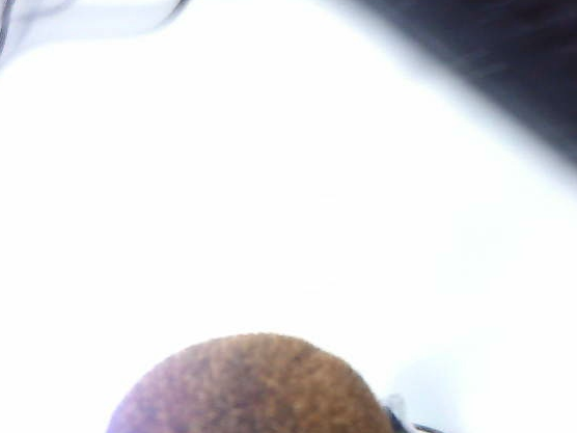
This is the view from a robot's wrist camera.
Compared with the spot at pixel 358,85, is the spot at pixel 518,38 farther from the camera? no
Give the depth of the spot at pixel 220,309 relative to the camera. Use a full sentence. The z-distance from the camera to the spot at pixel 220,309 is 0.246 m.
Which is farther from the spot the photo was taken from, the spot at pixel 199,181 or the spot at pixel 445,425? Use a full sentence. Between the spot at pixel 199,181 and the spot at pixel 445,425, the object deeper in the scene is the spot at pixel 199,181.
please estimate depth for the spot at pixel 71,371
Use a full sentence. In camera coordinates, the spot at pixel 71,371 has a depth of 0.258 m.
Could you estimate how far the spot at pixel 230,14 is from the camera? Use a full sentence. The camera is separated from the spot at pixel 230,14 by 0.290 m.
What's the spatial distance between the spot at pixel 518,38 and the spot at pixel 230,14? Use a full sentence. The distance of the spot at pixel 518,38 from the spot at pixel 230,14 is about 0.164 m.
